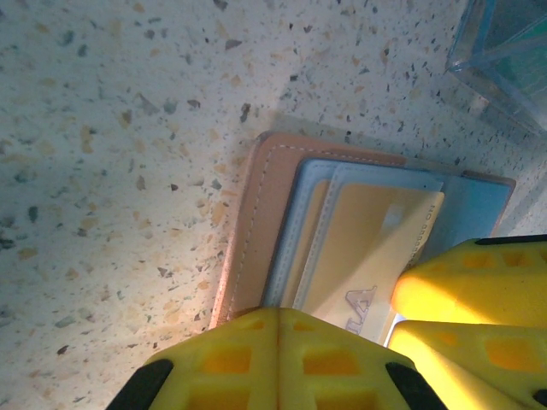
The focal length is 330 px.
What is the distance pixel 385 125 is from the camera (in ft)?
0.343

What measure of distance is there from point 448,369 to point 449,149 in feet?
0.276

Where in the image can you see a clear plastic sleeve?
(504,60)

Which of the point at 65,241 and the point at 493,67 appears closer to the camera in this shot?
the point at 65,241

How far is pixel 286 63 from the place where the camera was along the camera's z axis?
0.077 metres

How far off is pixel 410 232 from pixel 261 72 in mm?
77

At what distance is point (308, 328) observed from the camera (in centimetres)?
7.7

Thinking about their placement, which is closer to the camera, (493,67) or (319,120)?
(319,120)

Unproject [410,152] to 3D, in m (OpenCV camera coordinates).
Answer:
(0.049, -0.018, 0.117)

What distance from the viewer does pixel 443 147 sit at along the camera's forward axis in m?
0.128

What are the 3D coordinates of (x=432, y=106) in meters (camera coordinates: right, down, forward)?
(0.055, -0.034, 0.115)

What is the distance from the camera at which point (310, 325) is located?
3.07 inches

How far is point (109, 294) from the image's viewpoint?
0.238 feet

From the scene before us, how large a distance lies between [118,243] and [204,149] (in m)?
0.027

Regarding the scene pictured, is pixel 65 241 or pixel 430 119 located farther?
pixel 430 119

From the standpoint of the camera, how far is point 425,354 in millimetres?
88

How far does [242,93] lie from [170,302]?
0.053 m

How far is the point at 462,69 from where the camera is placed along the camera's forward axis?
4.49 inches
